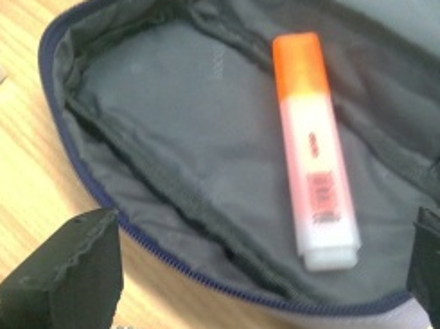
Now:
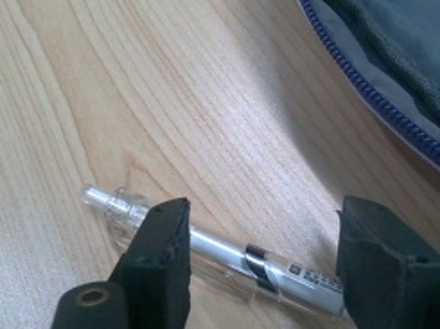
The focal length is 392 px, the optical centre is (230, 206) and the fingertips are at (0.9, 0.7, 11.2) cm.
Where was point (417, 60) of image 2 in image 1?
[175, 181]
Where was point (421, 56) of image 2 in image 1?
[178, 177]
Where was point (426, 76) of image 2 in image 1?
[182, 192]
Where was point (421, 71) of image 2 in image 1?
[178, 188]
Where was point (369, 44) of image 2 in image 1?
[139, 177]
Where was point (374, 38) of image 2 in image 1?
[143, 174]
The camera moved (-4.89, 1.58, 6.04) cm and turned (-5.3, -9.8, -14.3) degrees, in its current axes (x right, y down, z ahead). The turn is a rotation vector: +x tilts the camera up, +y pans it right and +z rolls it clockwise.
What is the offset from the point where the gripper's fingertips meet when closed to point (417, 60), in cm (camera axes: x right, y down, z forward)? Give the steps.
Same point in image 1: (175, 181)
Lens distortion: small
With the camera's turn undone = (175, 181) rotated by (5.3, 9.8, 14.3) degrees = (254, 140)
Parallax in x = 254 − 417 = -163 px
Pixels from centre = 254 − 230 = 24 px
Depth = (focal length × move right − pixels from centre × move ahead) / parallax = (392 × (-4.89) − 24 × 6.04) / (-163) = (-1916.88 − 144.96) / (-163) = -2061.84 / (-163) = 12.6 cm
Right of the camera = (x − centre x) × depth / focal length = (417 − 230) × 12.6 / 392 = 6.0 cm
Down from the camera = (y − centre y) × depth / focal length = (60 − 206) × 12.6 / 392 = -4.7 cm
From the fingertips = (right, down, depth) − fingertips = (6.0, -4.7, 12.6) − (0.9, 0.7, 11.2) = (5.1, -5.4, 1.4) cm
Between the fingers? no
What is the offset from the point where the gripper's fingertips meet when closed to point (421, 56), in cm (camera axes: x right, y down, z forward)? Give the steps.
Same point in image 1: (178, 177)
Lens distortion: small
With the camera's turn undone = (178, 177) rotated by (5.3, 9.8, 14.3) degrees = (258, 137)
Parallax in x = 258 − 421 = -163 px
Pixels from centre = 258 − 230 = 28 px
Depth = (focal length × move right − pixels from centre × move ahead) / parallax = (392 × (-4.89) − 28 × 6.04) / (-163) = (-1916.88 − 169.12) / (-163) = -2086 / (-163) = 12.8 cm
Right of the camera = (x − centre x) × depth / focal length = (421 − 230) × 12.8 / 392 = 6.2 cm
Down from the camera = (y − centre y) × depth / focal length = (56 − 206) × 12.8 / 392 = -4.9 cm
From the fingertips = (right, down, depth) − fingertips = (6.2, -4.9, 12.8) − (0.9, 0.7, 11.2) = (5.3, -5.6, 1.6) cm
Between the fingers? no
